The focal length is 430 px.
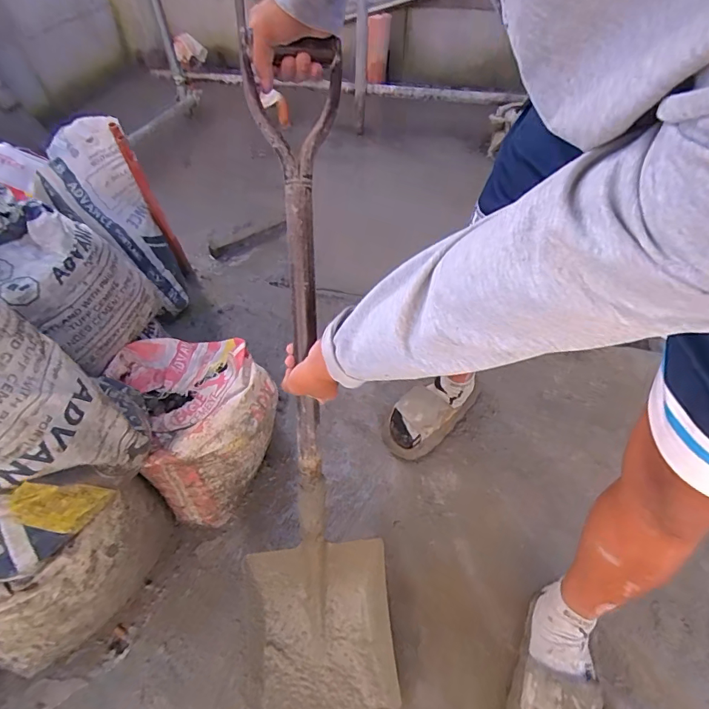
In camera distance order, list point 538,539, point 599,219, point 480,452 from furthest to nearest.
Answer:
point 480,452 → point 538,539 → point 599,219

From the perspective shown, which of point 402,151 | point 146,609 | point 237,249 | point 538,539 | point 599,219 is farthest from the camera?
point 402,151

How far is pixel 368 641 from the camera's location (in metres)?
0.71

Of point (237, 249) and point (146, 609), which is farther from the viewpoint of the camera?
point (237, 249)

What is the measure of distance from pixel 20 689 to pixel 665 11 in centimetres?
111.8

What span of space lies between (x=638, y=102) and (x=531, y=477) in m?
0.94

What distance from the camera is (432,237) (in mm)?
2367

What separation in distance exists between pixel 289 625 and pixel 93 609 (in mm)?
315

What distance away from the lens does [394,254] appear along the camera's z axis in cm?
233.6

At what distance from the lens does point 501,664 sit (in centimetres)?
73.4

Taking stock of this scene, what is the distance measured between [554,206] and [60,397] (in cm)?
59.2

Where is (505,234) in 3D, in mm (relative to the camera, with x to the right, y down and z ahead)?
(78, -62, 226)

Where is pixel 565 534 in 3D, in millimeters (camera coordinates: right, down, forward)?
(429, 367, 884)

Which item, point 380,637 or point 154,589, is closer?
point 380,637

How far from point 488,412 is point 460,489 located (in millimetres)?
217

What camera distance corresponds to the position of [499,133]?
6.325 ft

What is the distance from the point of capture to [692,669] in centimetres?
73.6

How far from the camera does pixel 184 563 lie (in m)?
0.84

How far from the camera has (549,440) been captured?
102.1cm

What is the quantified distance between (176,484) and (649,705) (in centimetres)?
88.1

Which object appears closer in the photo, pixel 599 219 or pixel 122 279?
pixel 599 219

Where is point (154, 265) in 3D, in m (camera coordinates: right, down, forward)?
(-0.542, -0.241, 1.158)

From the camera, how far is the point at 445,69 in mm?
2349
